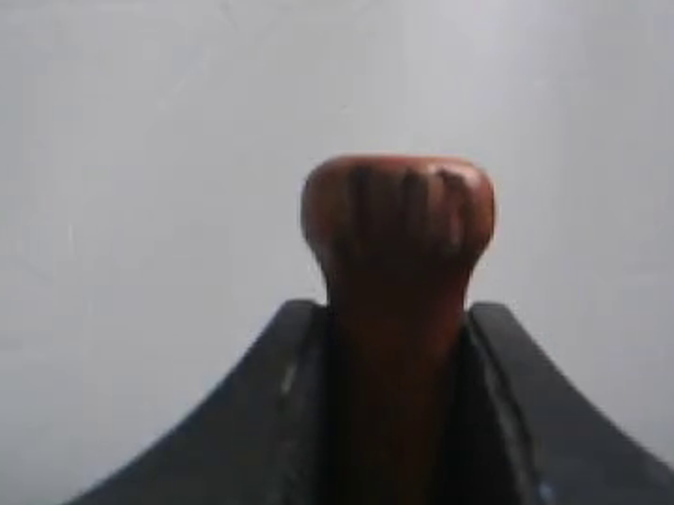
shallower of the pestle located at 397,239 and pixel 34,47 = pestle located at 397,239
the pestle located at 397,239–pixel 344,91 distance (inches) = 21.6
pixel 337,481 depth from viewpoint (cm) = 7.6
